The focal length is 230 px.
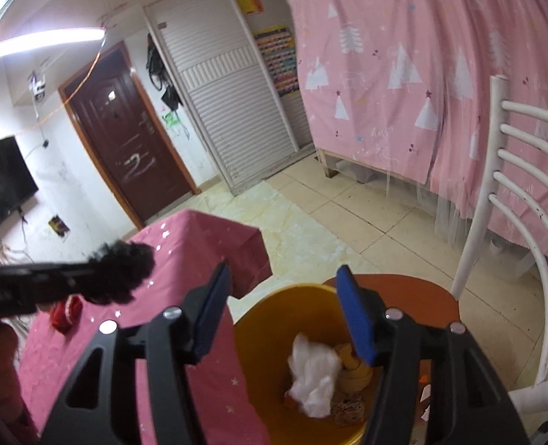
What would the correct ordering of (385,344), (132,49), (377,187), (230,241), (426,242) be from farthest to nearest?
(132,49), (377,187), (426,242), (230,241), (385,344)

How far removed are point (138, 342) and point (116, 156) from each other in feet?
8.879

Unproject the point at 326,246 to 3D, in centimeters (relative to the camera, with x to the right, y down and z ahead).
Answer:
(28.7, 13.0, 122.3)

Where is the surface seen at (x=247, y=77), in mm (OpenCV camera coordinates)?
(-241, -1230, 1668)

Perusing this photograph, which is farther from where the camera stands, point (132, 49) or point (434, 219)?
point (132, 49)

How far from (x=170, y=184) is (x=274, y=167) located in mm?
1225

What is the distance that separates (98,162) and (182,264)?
2529 millimetres

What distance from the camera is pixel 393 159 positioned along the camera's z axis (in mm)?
1015

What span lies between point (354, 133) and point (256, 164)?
42.74 inches

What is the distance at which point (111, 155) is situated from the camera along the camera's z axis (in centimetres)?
199.1

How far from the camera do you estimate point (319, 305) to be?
1.017 feet

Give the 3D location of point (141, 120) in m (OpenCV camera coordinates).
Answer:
(-1.439, -1.078, 1.981)

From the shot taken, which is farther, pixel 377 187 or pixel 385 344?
pixel 377 187

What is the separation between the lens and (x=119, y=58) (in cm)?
152.9

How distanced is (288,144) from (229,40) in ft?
3.729

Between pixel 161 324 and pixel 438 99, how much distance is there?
104.0cm

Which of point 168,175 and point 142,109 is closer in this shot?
point 142,109

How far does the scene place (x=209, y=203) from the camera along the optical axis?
2224mm

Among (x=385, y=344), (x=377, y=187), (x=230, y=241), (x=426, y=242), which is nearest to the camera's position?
(x=385, y=344)

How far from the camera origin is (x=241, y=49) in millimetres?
1525

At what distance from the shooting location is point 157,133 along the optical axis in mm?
2117

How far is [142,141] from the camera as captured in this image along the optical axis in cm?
208.7

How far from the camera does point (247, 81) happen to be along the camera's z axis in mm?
1686
